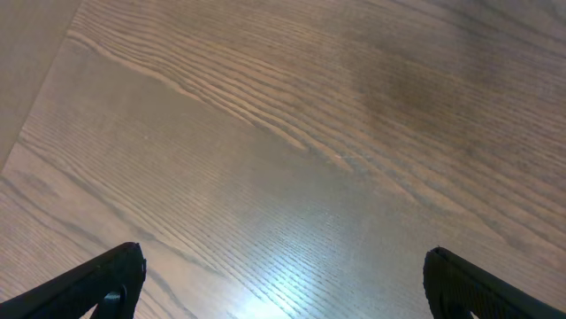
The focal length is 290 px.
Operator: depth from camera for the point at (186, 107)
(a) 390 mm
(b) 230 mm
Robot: a
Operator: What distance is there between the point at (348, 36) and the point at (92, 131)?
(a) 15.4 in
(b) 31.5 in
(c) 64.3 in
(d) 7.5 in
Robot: a
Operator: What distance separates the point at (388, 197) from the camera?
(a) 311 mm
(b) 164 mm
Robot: a
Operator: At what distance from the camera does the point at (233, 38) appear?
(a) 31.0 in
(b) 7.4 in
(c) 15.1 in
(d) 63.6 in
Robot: c
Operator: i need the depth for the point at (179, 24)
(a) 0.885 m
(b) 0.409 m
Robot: b
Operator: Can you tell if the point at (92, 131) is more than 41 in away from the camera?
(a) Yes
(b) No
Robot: b
